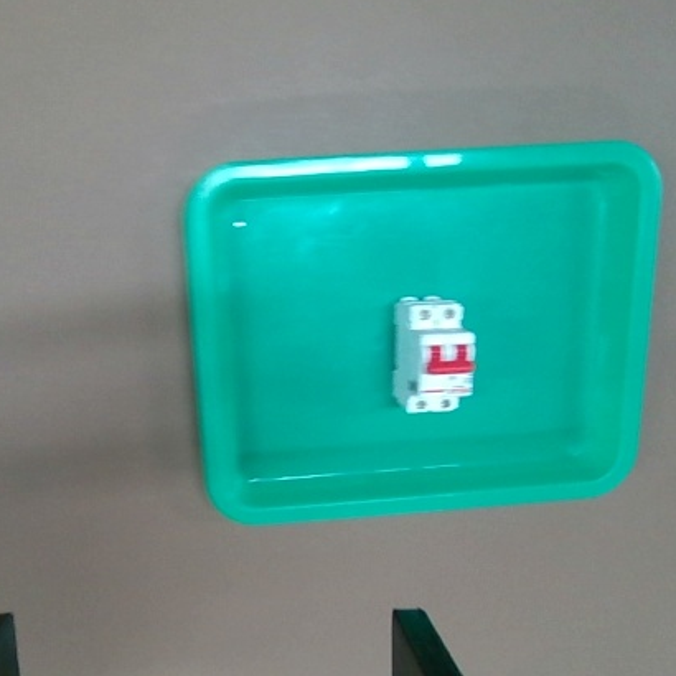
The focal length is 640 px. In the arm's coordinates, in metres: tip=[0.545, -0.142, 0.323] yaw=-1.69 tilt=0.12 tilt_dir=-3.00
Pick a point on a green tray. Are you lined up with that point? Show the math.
Green tray: pixel (536, 234)
Where the gripper would land: (213, 377)
Gap right in the picture ≈ 0.241 m
Gap up in the picture ≈ 0.098 m
Picture right, in the arm's axes = (cos(yaw), sin(yaw)) = (cos(-1.69), sin(-1.69)) = (-0.119, -0.993)
Picture up, in the arm's axes = (-sin(yaw), cos(yaw)) = (0.993, -0.119)
Move = gap right × picture right + gap up × picture up = 0.241 × (-0.119, -0.993) + 0.098 × (0.993, -0.119) = (0.069, -0.251) m
Target = tip + move = (0.545, -0.142) + (0.069, -0.251) = (0.614, -0.393) m
Distance to move = √(0.069² + (-0.251)²) = 0.260 m
Lined up (within 0.02 m)? 0.260 ≥ 0.02, so no
